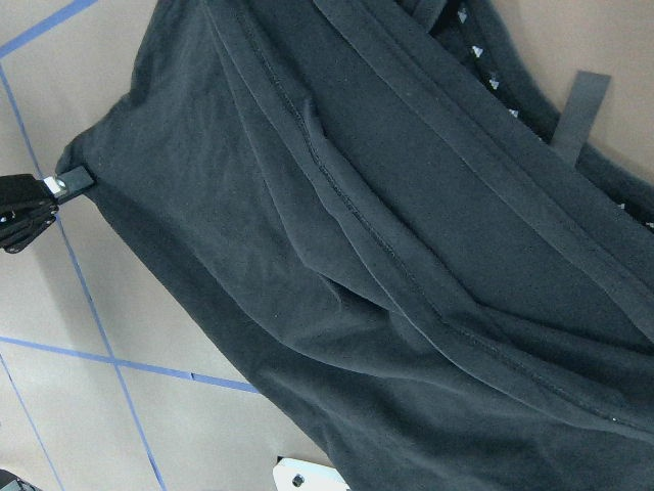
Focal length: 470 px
From the viewpoint of this photo, point (182, 52) is 37.3cm away.
The distance from the camera to point (624, 102) is 24.0cm.
Point (540, 463) appears at a camera distance of 32.0cm.
Measured from the camera, the farther of point (369, 472) and point (243, 386) is point (243, 386).
A string stretched from point (369, 472) to point (182, 52) would measure 37.9cm.
Measured from the camera, point (417, 421) is 36.6cm away.
Point (174, 106) has a depth from the camera of 39.4cm.
